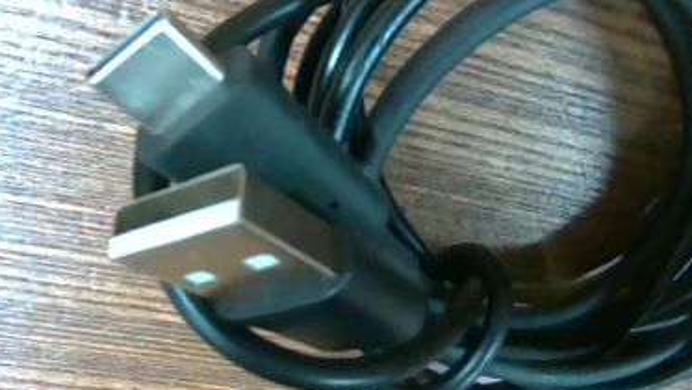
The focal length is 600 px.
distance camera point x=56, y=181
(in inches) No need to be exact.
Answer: ~4 in
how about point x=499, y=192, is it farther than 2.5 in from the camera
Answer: yes
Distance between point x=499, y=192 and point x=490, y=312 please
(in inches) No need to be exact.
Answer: ~1 in
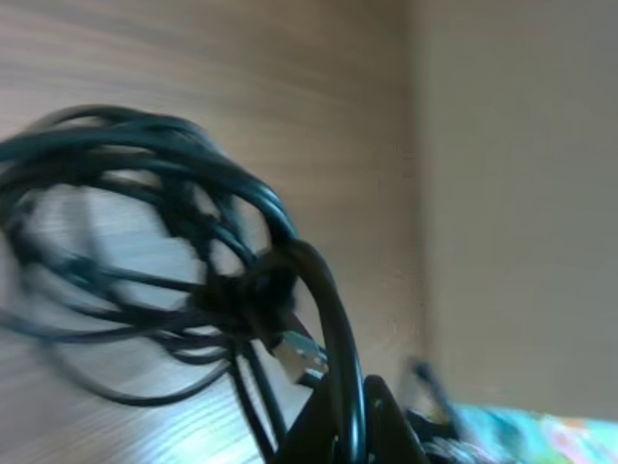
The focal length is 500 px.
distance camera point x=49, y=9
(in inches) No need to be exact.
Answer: ~14 in
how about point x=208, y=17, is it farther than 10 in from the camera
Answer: yes
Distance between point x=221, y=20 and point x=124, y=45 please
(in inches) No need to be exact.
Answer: ~4 in
